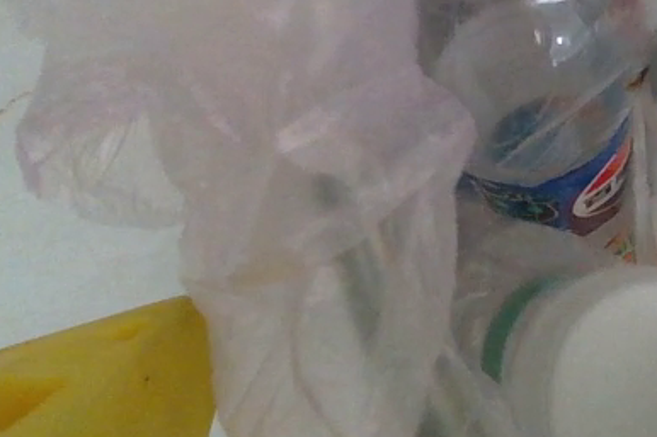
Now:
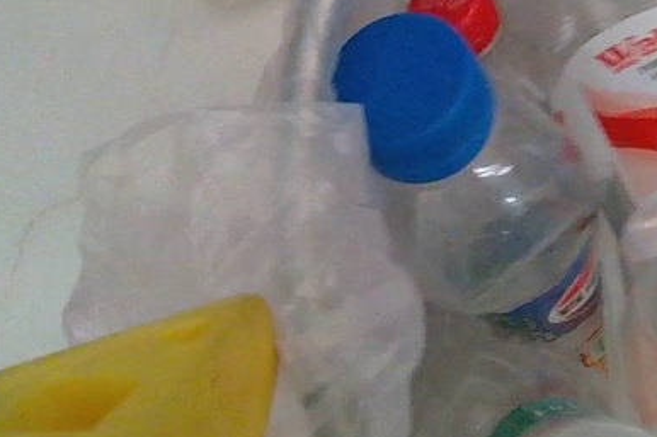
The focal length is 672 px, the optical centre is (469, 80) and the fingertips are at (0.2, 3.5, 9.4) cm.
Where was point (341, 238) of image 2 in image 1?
out of view
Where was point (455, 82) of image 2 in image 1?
out of view
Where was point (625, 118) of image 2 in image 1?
out of view
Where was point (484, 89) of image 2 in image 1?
out of view
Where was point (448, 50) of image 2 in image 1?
out of view
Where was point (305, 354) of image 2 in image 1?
[317, 132]
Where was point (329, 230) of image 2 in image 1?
out of view
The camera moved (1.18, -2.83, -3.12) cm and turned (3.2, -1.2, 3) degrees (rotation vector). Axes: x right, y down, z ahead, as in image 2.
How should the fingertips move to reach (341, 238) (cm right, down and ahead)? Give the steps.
In image 1: out of view, so can't triangulate
Estimated depth ≈ 10.3 cm
Right of the camera = (x − centre x) × depth / focal length = (341 − 469) × 10.3 / 672 = -2.0 cm
Down from the camera = (y − centre y) × depth / focal length = (238 − 80) × 10.3 / 672 = 2.4 cm
Offset = (right, down, depth) − fingertips = (-2.0, 2.4, 10.3) − (0.2, 3.5, 9.4) = (-2.2, -1.1, 0.9) cm
Is that point where the fingertips would close? maybe
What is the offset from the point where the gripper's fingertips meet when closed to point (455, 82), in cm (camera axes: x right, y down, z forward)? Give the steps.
In image 1: out of view, so can't triangulate
Estimated depth ≈ 13.0 cm
Right of the camera = (x − centre x) × depth / focal length = (455 − 469) × 13.0 / 672 = -0.3 cm
Down from the camera = (y − centre y) × depth / focal length = (82 − 80) × 13.0 / 672 = 0.0 cm
Offset = (right, down, depth) − fingertips = (-0.3, 0.0, 13.0) − (0.2, 3.5, 9.4) = (-0.5, -3.5, 3.6) cm
Is that point where the fingertips would close? no
